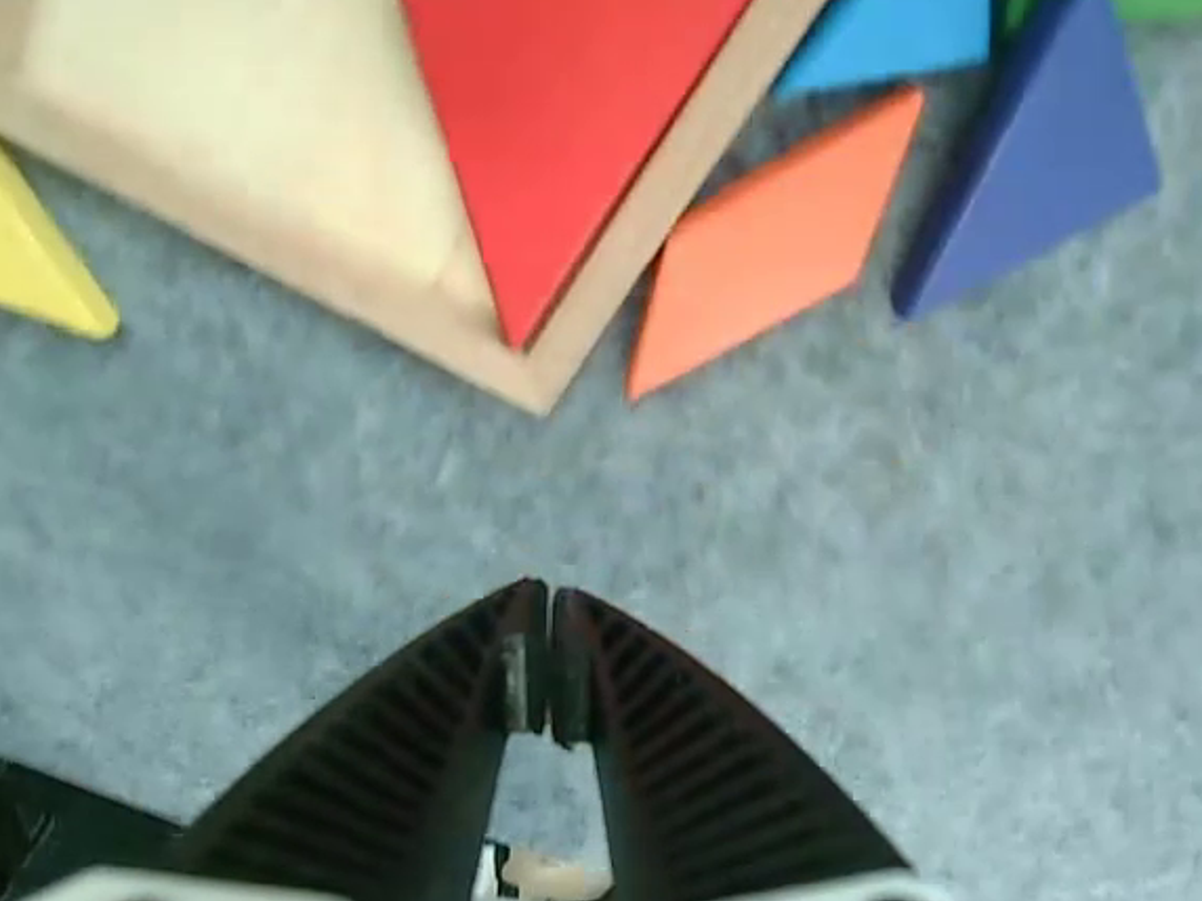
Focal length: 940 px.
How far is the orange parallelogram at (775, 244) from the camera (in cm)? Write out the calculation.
Physical size ≈ 2.7 cm
Edge pixels: (739, 179), (811, 308)
Size in pixels = sqrt((811 - 739)^2 + (308 - 179)^2) = 148 px
Distance = focal length * physical size / size in pixels = 940 * 2.7 / 148 = 17.1 cm
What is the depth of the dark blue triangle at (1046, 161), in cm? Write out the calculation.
Physical size ≈ 3.2 cm
Edge pixels: (971, 122), (1132, 205)
Size in pixels = sqrt((1132 - 971)^2 + (205 - 122)^2) = 181 px
Distance = focal length * physical size / size in pixels = 940 * 3.2 / 181 = 16.6 cm
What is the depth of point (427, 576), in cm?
21.7
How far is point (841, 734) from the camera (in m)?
0.239
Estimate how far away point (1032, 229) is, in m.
0.163
